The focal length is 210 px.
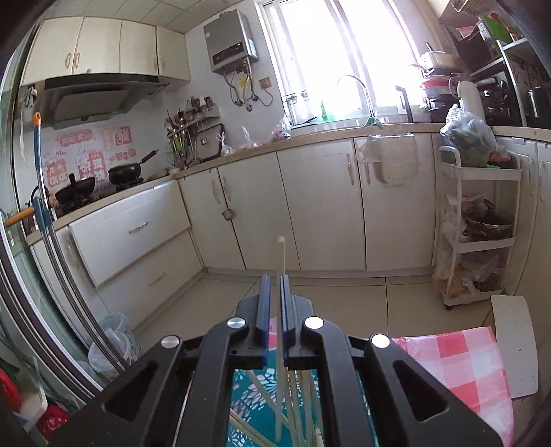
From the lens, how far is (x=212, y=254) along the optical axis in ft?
4.70

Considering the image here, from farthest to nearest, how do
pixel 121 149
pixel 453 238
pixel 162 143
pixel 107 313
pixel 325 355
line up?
pixel 162 143, pixel 121 149, pixel 107 313, pixel 453 238, pixel 325 355

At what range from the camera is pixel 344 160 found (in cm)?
87.8

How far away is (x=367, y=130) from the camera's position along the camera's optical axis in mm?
779

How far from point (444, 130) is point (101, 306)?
5.669 ft

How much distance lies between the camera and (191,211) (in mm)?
1340

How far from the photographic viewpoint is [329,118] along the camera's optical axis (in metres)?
1.34

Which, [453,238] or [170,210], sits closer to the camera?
[453,238]

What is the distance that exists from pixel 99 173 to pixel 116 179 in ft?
0.95

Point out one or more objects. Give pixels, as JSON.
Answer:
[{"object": "chopstick", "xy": [279, 355]}, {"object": "teal basket", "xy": [248, 405]}]

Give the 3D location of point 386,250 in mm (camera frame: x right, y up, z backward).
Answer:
(556, -102, -957)

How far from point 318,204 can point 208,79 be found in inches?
58.40

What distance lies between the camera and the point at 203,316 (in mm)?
1085

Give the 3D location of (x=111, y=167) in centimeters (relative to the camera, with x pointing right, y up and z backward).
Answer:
(-131.8, 50.4, -126.1)

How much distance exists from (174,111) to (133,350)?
1.93 metres

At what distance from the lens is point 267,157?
1013 millimetres

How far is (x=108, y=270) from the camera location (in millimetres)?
803

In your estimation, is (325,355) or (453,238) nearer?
(325,355)
